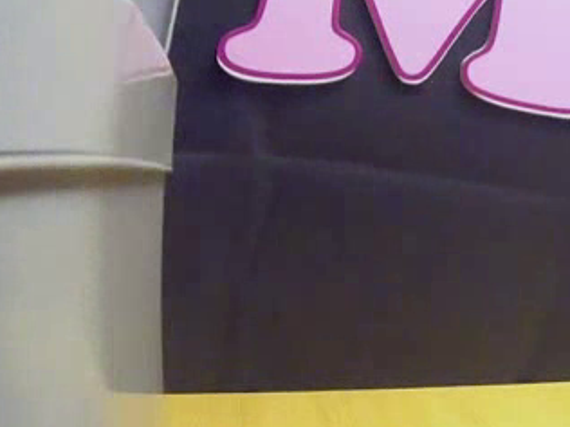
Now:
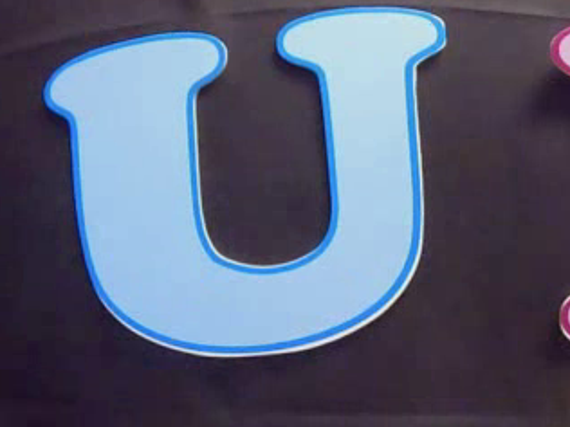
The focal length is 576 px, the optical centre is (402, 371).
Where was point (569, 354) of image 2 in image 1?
[224, 85]
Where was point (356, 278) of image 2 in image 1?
hidden
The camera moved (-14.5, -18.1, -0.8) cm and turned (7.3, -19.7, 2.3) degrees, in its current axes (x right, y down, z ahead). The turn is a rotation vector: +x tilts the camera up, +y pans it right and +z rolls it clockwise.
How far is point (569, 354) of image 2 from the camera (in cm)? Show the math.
In image 1: (224, 85)
Lens distortion: too large to triangulate
Estimated depth ≈ 47.5 cm
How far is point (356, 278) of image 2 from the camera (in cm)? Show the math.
In image 1: hidden, so can't triangulate
Estimated depth ≈ 44.5 cm
